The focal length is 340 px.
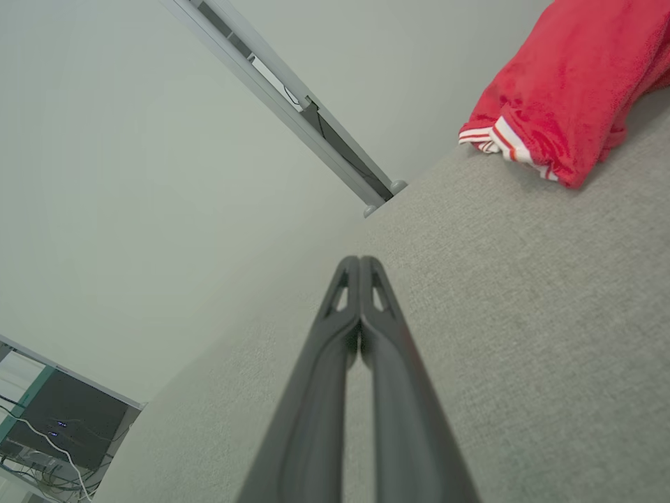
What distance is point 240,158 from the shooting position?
2.429 ft

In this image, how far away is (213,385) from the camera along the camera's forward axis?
443 millimetres

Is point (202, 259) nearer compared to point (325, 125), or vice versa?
point (325, 125)

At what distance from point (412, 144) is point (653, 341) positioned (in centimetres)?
65.3

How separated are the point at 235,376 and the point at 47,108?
68.4 cm

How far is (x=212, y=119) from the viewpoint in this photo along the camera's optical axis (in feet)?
2.297

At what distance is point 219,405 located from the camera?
1.286ft

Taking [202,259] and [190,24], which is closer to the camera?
[190,24]

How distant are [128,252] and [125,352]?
1.206 feet

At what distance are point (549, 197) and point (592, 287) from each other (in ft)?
0.271

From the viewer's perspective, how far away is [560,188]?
22.0cm

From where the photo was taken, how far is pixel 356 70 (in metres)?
0.649

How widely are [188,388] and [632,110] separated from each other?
0.604m

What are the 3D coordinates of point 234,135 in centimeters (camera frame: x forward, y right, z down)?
(71.5, -20.4, -23.9)

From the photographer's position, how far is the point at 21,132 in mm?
718

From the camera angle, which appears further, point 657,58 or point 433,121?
point 433,121

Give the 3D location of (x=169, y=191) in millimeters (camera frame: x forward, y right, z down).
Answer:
(782, -365, -134)

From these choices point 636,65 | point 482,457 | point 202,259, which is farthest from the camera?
point 202,259

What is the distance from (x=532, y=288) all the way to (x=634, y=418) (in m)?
0.080

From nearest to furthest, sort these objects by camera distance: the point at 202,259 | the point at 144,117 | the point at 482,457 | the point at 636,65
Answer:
the point at 482,457, the point at 636,65, the point at 144,117, the point at 202,259

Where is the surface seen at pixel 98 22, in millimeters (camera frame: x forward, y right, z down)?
(615, -420, -408)

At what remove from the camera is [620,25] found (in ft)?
0.630

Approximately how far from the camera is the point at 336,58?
2.099 ft
